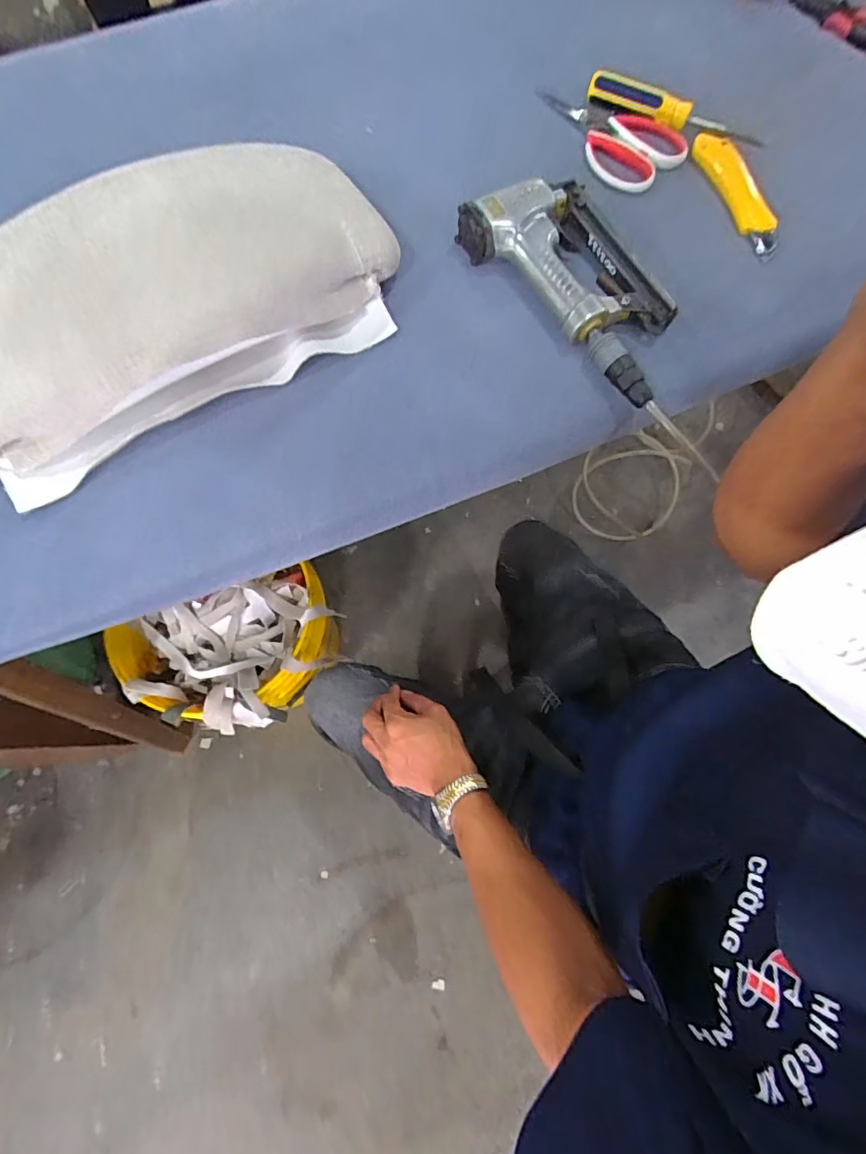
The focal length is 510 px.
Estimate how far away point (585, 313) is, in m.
0.452
